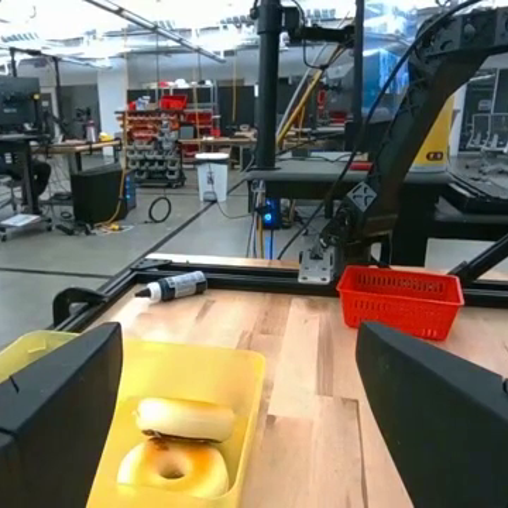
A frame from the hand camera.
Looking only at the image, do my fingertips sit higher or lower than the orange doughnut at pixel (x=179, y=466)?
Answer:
The fingertips are higher in the image.
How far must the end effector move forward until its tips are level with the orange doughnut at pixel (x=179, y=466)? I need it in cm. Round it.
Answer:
17cm.
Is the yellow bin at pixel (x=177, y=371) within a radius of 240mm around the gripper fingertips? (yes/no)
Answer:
No
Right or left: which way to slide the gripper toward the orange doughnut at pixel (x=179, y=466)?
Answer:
I'm going with left.
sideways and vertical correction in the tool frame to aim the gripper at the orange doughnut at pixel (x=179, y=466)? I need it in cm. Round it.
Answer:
It's 3cm left and 21cm down in the gripper's frame.
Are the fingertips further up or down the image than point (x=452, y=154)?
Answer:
In the image, the fingertips appear further down.
